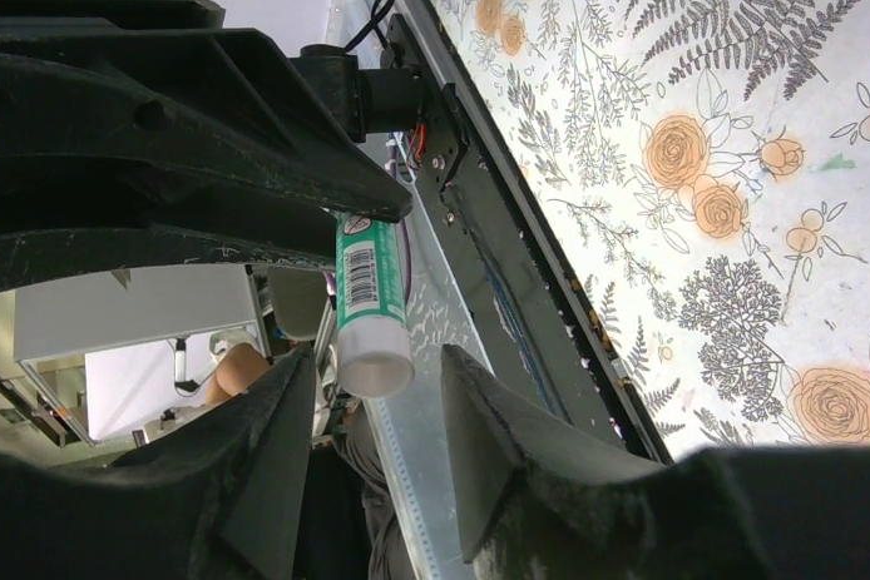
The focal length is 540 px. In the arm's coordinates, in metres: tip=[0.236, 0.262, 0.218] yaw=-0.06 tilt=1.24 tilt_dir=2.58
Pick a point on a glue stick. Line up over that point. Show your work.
Glue stick: pixel (374, 355)
Spot straight below the gripper: (865, 252)
Error right in the picture ≈ 0.014 m, ignoring height (the point only appears left of the landing spot because of the viewpoint)
Error up in the picture ≈ 0.009 m, ignoring height (the point only appears below the landing spot because of the viewpoint)
Picture right, in the arm's axes = (cos(yaw), sin(yaw)) = (cos(-0.06), sin(-0.06)) = (0.998, -0.060)
Picture up, in the arm's axes = (-sin(yaw), cos(yaw)) = (0.060, 0.998)
Move = error right × picture right + error up × picture up = 0.014 × (0.998, -0.060) + 0.009 × (0.060, 0.998) = (0.015, 0.008) m
Goal = tip + move = (0.236, 0.262) + (0.015, 0.008) = (0.251, 0.270) m
Distance to move = √(0.015² + 0.008²) = 0.017 m
Lined up before the move (within 0.02 m)? 0.017 < 0.02, so yes
